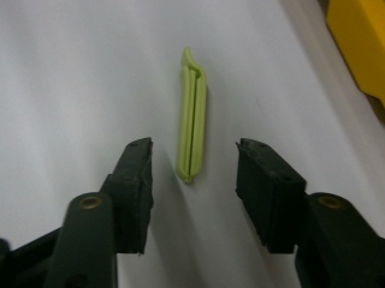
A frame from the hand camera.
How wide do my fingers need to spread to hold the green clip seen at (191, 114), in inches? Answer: Approximately 0.5 inches.
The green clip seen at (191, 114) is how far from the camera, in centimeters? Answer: Approximately 12.5 centimeters.
